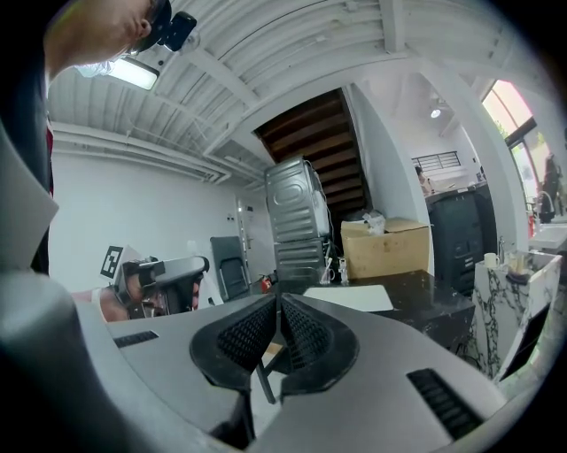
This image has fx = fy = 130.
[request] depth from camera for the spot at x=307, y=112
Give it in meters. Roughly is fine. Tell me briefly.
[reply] Looks like 1.4 metres.
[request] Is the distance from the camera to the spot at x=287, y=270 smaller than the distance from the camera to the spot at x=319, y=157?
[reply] Yes
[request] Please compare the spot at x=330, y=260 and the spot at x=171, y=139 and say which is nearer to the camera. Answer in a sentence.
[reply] It's the spot at x=330, y=260.
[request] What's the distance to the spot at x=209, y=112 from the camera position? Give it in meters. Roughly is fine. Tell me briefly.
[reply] Estimated at 1.3 metres.
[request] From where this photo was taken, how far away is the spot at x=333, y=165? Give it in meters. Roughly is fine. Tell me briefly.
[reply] Approximately 2.1 metres.
